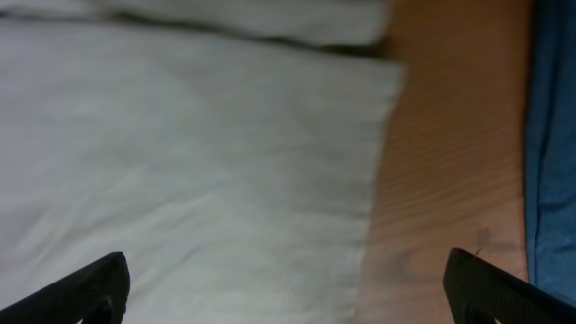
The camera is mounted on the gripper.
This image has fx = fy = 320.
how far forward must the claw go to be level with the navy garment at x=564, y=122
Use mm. approximately 127 millimetres
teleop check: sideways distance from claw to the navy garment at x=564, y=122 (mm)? 182 millimetres right
